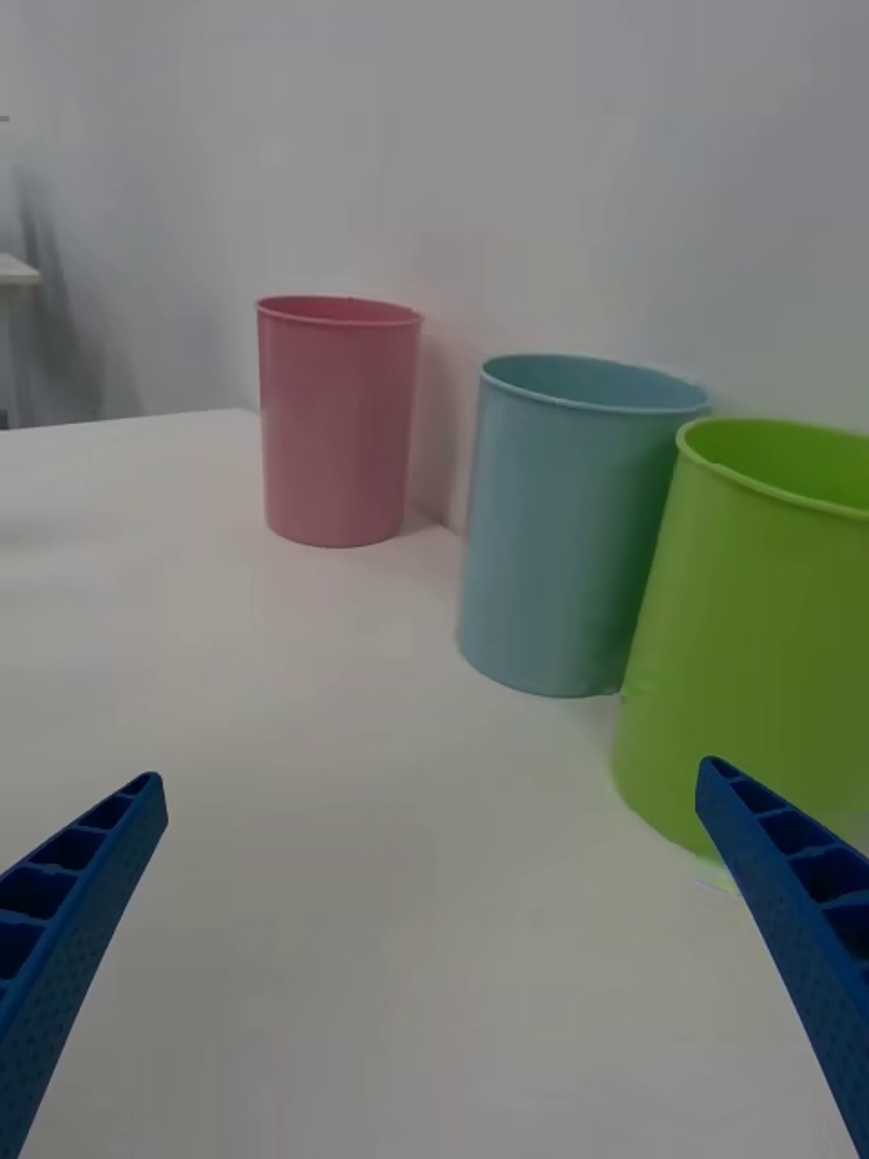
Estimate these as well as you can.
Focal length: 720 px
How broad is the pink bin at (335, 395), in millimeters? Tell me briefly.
Close to 142 millimeters.
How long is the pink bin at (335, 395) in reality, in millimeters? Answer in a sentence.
I'd say 267 millimeters.
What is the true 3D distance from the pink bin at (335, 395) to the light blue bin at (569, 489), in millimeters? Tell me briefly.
Around 282 millimeters, point to point.
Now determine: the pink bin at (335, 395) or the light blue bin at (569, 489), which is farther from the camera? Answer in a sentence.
That's the pink bin.
